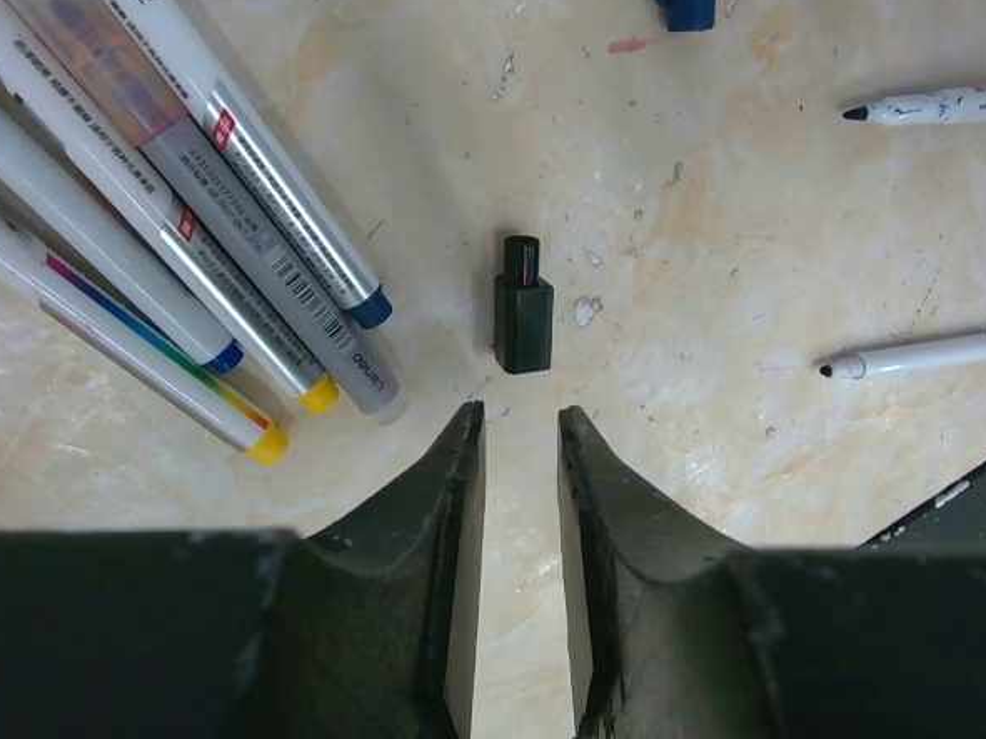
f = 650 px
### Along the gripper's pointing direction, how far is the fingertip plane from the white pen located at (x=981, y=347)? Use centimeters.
The white pen located at (x=981, y=347): 7.4 centimeters.

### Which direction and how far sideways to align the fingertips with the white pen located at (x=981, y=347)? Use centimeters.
Roughly 17.1 centimeters to the right.

